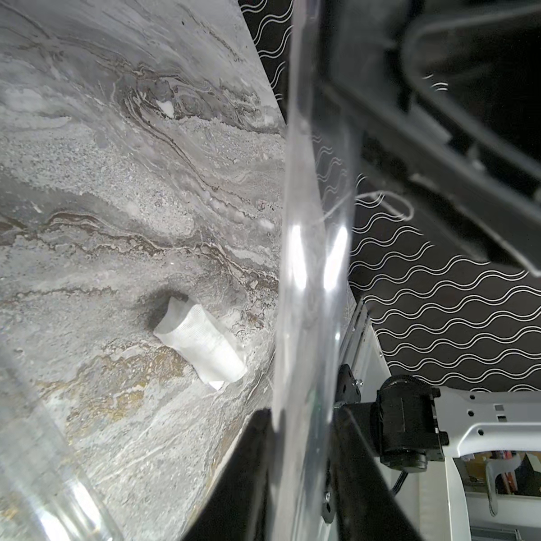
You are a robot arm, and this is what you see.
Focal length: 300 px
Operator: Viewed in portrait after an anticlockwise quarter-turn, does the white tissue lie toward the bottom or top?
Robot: Bottom.
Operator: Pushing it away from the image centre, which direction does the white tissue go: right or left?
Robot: Left.
